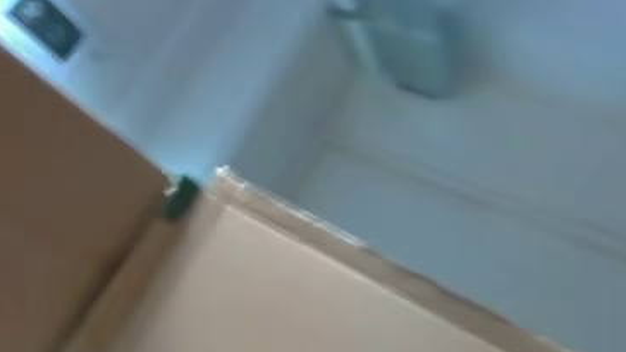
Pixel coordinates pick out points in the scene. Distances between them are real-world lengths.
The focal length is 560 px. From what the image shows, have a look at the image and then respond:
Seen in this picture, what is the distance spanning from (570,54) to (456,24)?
1.819 ft

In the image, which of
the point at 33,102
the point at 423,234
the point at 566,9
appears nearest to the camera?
the point at 33,102

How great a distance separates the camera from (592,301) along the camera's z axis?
7.319 ft

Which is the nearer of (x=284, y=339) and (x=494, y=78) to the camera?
(x=284, y=339)

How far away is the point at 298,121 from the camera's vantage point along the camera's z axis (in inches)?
113.37

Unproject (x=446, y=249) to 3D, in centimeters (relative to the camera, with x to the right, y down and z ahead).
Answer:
(61.9, 34.3, 252.9)

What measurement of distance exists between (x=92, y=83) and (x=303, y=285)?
2.151m

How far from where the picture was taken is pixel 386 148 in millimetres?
2871

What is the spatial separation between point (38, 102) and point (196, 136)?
2107 millimetres

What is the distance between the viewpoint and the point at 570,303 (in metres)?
2.256

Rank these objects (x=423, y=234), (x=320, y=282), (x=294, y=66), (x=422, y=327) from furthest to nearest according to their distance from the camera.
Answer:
(x=294, y=66) > (x=423, y=234) > (x=320, y=282) > (x=422, y=327)

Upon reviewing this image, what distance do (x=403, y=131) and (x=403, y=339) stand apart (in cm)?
232.0

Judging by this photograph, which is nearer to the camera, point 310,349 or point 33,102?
point 33,102

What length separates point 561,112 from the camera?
2.662 meters

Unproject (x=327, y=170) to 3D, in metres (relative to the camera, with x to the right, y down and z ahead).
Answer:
(0.082, -0.022, 2.911)

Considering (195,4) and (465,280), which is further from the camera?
(195,4)

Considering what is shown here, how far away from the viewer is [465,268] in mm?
2461

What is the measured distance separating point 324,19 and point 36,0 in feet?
4.136

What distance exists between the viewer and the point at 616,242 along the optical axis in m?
2.309

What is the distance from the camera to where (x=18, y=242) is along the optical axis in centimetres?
59.4

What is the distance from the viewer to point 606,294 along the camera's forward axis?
222.5cm

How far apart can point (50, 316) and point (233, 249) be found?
227mm

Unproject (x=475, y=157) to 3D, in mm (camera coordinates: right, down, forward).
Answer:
(797, -91, 2694)
